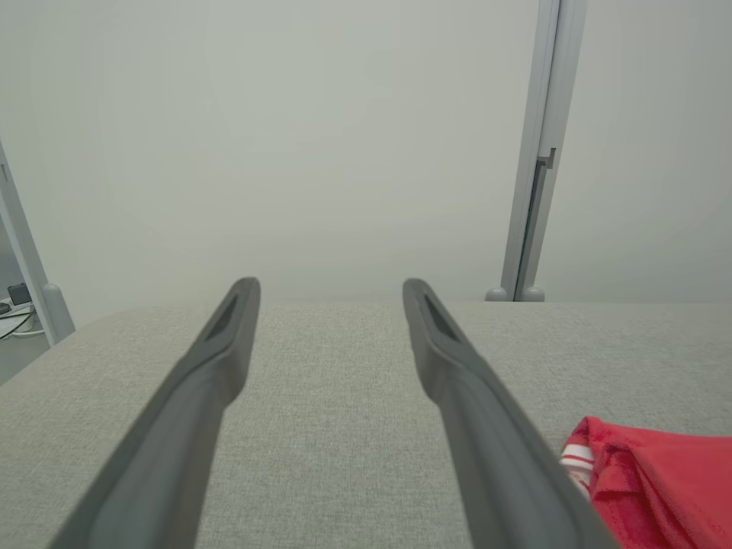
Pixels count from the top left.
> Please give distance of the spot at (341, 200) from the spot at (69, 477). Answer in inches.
22.4 in
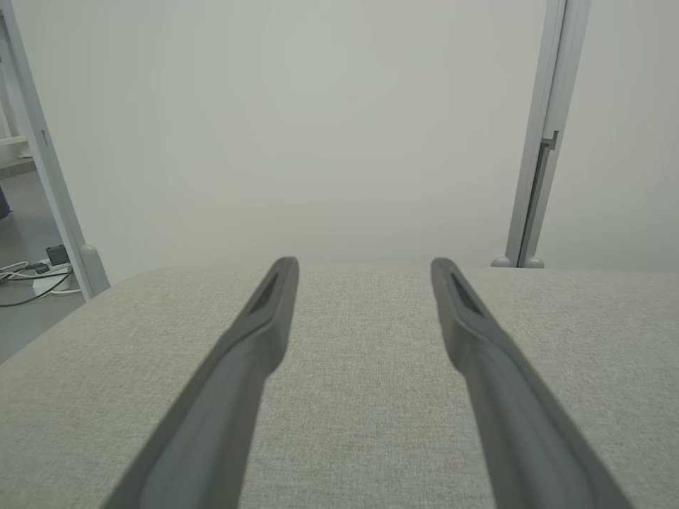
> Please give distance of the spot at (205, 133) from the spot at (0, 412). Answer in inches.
23.0 in
